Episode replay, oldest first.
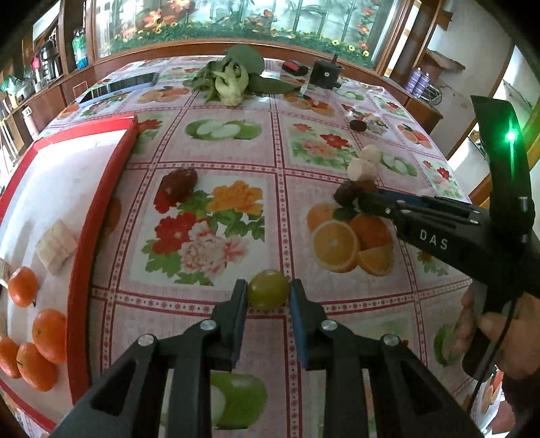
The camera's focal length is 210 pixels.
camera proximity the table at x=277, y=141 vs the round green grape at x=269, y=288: round green grape
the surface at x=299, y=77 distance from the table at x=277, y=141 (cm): 31
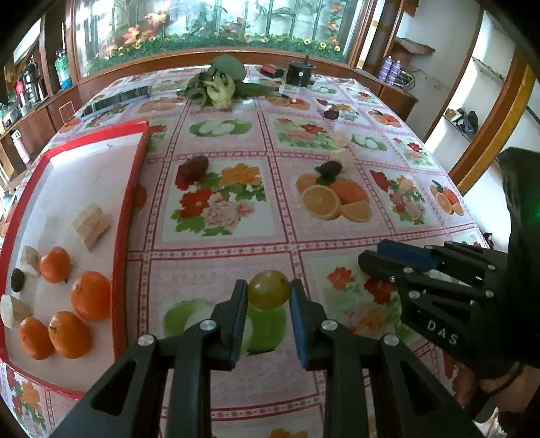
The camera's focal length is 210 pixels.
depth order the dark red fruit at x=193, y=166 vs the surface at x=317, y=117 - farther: surface at x=317, y=117
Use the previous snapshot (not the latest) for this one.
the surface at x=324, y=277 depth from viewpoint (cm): 14
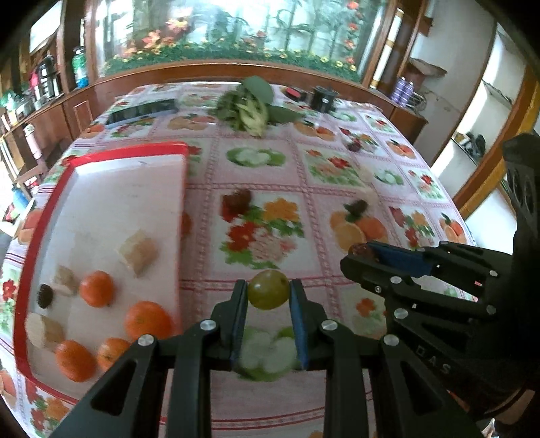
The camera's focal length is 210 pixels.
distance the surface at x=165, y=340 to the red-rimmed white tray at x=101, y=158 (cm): 28
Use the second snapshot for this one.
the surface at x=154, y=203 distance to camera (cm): 18
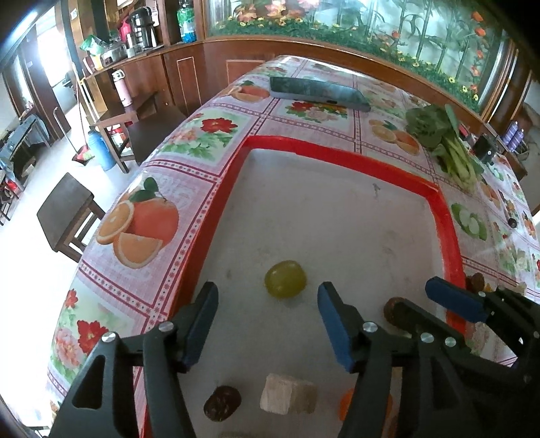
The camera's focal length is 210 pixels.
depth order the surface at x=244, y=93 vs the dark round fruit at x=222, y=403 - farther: surface at x=244, y=93
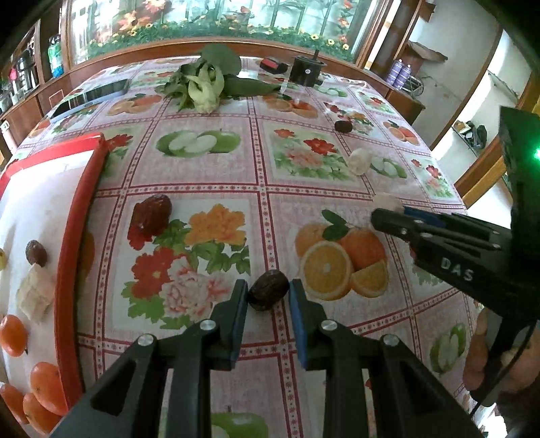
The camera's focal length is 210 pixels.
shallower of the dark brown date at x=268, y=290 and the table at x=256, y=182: dark brown date
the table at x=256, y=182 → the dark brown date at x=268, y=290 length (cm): 10
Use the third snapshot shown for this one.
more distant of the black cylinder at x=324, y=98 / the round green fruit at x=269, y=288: black cylinder
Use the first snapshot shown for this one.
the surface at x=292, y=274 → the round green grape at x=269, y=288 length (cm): 3
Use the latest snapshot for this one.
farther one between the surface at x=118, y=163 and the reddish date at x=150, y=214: surface at x=118, y=163
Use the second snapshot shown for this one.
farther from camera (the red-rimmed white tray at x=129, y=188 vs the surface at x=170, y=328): red-rimmed white tray at x=129, y=188
